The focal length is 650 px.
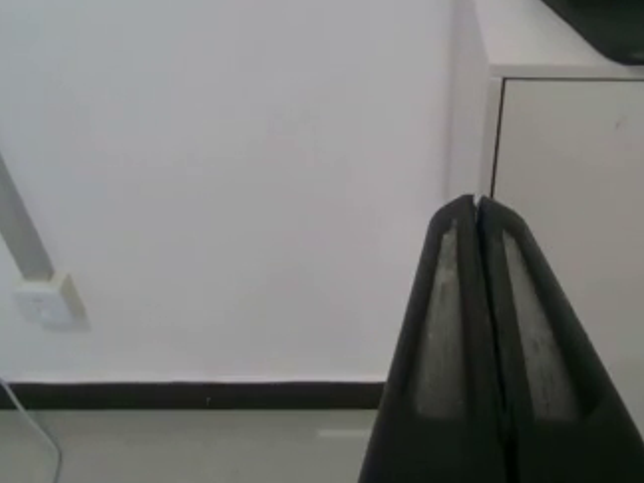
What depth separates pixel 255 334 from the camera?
0.876m

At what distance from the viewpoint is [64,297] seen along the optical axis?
32.65 inches

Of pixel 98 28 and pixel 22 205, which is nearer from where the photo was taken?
pixel 98 28

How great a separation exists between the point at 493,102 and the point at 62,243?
1.934 ft

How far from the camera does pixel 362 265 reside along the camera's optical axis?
2.565ft

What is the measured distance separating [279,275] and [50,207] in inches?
10.20

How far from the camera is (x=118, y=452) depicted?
94.0 centimetres

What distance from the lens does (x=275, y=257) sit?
30.99 inches

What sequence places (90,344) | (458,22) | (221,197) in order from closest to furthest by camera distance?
(458,22) → (221,197) → (90,344)

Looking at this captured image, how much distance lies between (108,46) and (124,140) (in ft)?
0.326

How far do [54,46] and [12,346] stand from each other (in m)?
0.449

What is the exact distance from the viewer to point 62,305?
32.87 inches

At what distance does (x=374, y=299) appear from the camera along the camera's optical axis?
32.15 inches

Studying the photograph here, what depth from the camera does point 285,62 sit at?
2.078 ft

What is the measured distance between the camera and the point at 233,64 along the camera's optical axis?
0.640 m

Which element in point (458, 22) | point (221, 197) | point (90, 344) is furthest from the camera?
point (90, 344)

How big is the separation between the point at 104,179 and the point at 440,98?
14.46 inches

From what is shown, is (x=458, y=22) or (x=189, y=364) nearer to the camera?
(x=458, y=22)

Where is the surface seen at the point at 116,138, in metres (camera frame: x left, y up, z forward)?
(0.207, 0.105, 0.703)

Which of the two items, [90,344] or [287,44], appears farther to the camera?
[90,344]

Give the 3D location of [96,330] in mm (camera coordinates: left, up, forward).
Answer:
(287, -116, 890)

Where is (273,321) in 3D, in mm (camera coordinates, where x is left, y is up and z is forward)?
(61, -102, 854)

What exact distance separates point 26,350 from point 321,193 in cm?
47.8
